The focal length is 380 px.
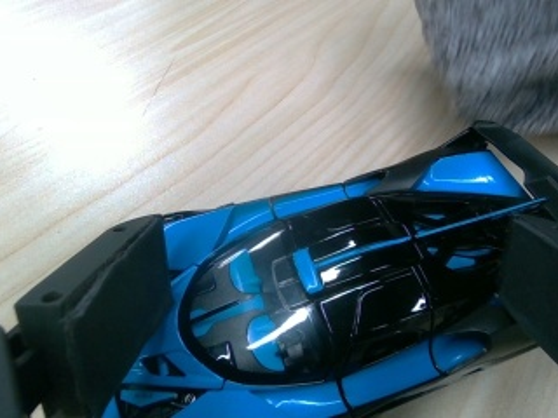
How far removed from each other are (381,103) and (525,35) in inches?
2.52

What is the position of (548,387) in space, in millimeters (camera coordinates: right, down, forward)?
(81, 54, 109)

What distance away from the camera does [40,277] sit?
0.126m

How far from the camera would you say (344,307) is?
89mm

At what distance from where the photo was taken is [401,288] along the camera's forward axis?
0.296 ft

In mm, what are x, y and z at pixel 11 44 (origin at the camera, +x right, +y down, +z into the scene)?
(-137, -85, 198)

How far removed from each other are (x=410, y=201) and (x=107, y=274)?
0.079 m

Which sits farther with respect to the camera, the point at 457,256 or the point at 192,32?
the point at 192,32

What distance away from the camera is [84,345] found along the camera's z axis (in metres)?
0.060

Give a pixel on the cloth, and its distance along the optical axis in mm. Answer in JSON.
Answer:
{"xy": [557, 60], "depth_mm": 136}

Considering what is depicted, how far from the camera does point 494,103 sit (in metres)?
0.151

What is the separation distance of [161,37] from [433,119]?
15.0 centimetres

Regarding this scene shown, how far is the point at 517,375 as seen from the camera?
111mm

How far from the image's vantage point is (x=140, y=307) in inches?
2.94

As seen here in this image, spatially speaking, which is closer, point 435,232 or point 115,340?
point 115,340

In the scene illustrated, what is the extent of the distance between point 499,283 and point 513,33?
0.104 meters

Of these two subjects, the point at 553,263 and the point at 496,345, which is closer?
the point at 553,263

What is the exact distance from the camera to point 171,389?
8.5cm
